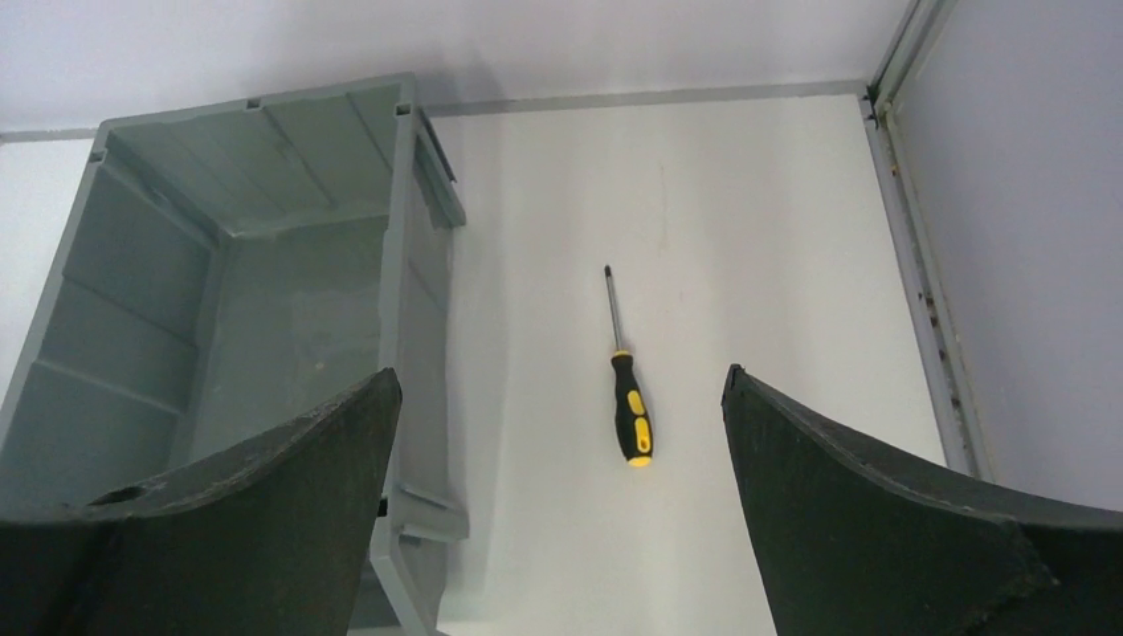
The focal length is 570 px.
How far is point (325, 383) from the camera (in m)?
0.55
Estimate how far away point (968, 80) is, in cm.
51.0
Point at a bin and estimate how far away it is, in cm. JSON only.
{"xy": [246, 281], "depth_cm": 61.2}
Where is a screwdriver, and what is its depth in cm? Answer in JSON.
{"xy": [633, 418], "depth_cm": 48.2}
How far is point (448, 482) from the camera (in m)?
0.50
